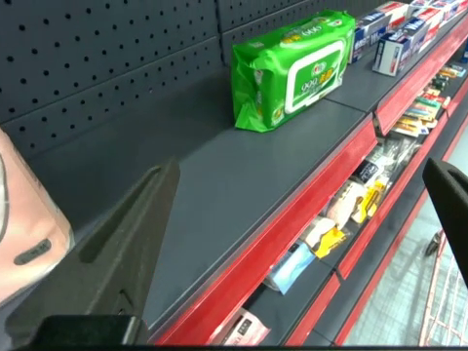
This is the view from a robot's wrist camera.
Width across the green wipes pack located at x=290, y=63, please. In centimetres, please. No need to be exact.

11 centimetres

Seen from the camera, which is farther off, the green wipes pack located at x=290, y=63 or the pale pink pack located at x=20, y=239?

The green wipes pack

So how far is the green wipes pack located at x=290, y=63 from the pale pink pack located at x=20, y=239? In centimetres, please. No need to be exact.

31 centimetres

